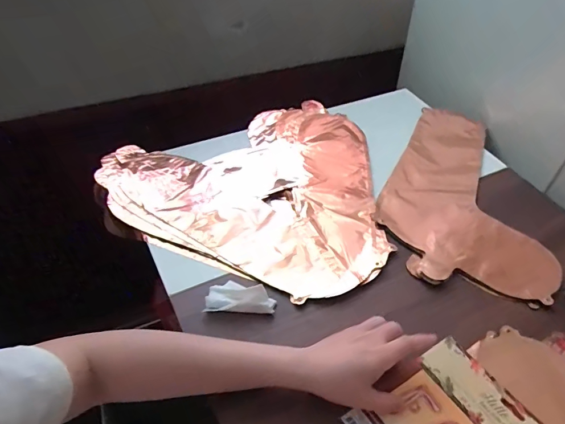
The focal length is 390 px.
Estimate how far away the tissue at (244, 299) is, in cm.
46.1
